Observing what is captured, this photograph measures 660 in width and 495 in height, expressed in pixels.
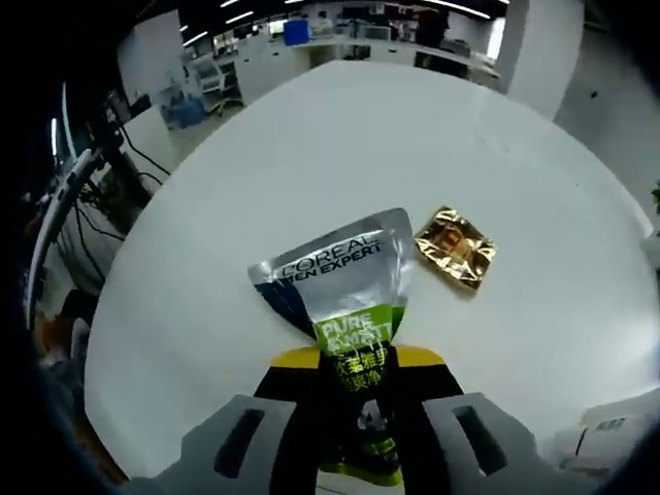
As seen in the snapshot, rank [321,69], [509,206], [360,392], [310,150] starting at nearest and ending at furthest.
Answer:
[360,392] → [509,206] → [310,150] → [321,69]

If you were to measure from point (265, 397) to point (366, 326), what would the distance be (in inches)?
2.34

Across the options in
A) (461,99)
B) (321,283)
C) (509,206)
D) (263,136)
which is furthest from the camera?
(461,99)

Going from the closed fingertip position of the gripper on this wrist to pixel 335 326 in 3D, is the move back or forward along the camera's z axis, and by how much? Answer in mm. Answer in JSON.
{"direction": "back", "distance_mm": 19}

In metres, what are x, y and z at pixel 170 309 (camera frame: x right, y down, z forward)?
(-0.151, 0.047, 0.132)

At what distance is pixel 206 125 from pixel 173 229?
2798mm

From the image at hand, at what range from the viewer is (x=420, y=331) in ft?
0.422

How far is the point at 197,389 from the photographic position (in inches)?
4.06

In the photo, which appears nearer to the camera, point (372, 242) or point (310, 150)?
point (372, 242)

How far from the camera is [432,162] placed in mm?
216

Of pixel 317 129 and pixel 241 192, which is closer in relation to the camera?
pixel 241 192

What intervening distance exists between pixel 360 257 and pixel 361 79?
50.4 centimetres

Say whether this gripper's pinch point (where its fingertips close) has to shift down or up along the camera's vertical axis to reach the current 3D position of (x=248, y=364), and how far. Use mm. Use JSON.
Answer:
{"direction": "down", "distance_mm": 21}

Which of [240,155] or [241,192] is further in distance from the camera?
[240,155]

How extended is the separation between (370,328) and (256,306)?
0.269ft

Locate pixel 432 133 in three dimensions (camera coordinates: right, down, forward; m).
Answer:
(0.113, -0.167, 0.254)

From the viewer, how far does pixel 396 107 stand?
29.9 centimetres

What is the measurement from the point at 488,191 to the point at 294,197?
0.658 feet

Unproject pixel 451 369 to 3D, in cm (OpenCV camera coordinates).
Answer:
(6.4, 7.4, 11.5)

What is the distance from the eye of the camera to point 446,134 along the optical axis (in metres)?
0.255

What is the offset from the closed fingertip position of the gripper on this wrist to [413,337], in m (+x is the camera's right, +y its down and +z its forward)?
(0.042, 0.002, 0.002)

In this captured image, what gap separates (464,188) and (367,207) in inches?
4.27

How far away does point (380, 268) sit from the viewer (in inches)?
4.62

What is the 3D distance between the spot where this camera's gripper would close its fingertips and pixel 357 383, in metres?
0.033

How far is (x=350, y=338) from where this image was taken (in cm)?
10.3

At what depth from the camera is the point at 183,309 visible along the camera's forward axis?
5.22 inches

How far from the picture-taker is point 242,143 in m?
0.247
